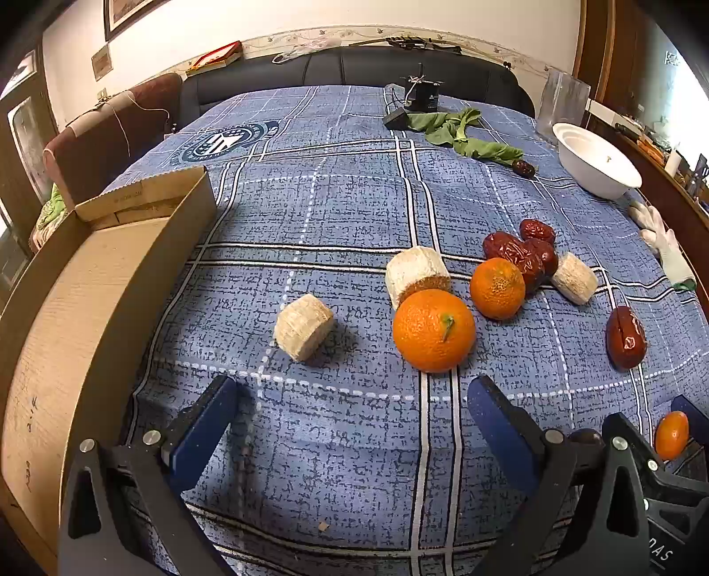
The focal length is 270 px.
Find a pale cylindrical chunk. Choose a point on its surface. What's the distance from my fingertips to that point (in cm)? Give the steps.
Where the fingertips would meet: pixel (352, 369), depth ≈ 13.1 cm
Pale cylindrical chunk: pixel (306, 321), depth ≈ 10.4 cm
Forward = object depth − fingertip depth = 10.4 − 13.1 = -2.7 cm
Right of the fingertips ≈ -1.8 cm
Down from the fingertips ≈ -2.6 cm
Distance = √(forward² + right² + down²) = √((-2.7)² + (-1.8)² + (-2.6)²) = 4.2 cm
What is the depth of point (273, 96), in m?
0.427
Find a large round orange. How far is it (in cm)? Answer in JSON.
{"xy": [434, 324], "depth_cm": 9.9}
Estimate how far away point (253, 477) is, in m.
0.085
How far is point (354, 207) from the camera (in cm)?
18.2
